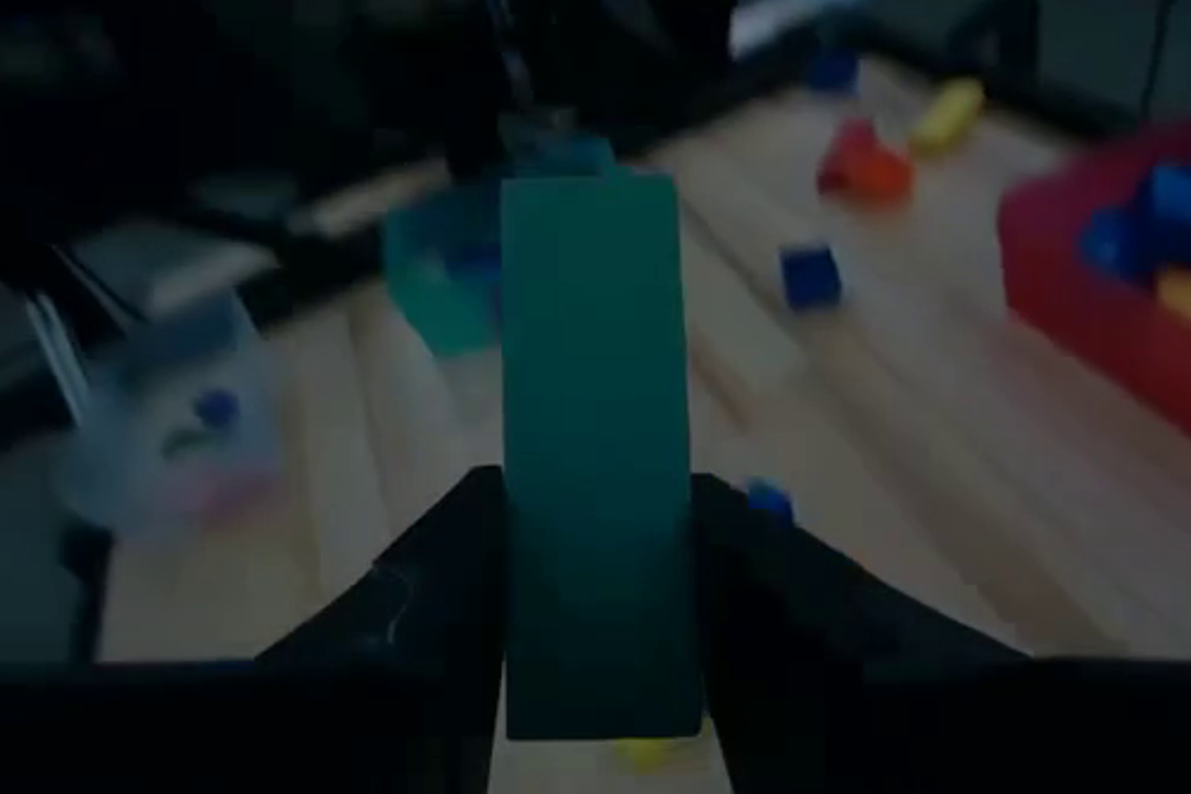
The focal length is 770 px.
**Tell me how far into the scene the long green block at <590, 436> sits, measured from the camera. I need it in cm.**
About 9.5 centimetres

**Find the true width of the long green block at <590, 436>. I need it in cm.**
About 2.2 centimetres

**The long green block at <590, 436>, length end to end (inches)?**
About 2.7 inches

